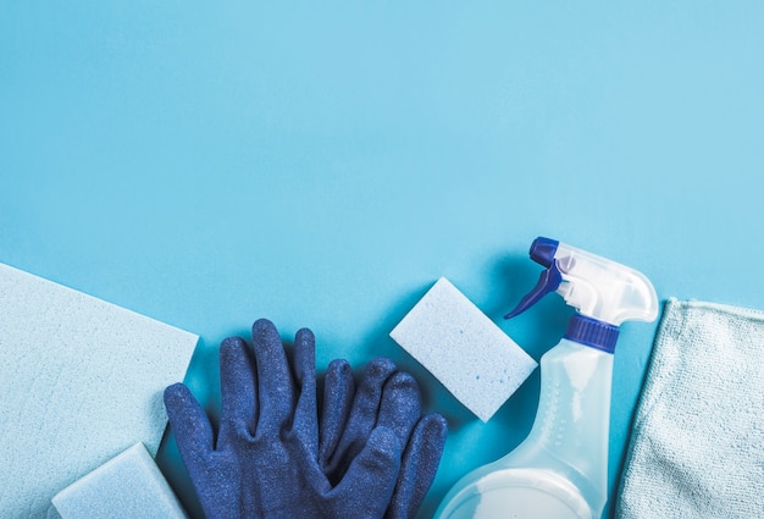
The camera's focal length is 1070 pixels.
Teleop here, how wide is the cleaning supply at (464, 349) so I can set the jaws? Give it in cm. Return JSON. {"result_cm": 5.5}
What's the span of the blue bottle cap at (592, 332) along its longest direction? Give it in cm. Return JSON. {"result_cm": 3.5}
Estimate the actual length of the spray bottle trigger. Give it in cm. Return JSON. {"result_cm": 4.7}
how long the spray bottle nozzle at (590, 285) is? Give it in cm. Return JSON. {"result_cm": 9.2}
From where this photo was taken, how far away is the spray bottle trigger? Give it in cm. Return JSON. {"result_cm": 73.7}
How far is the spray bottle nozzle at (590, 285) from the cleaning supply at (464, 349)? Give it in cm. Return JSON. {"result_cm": 9.8}
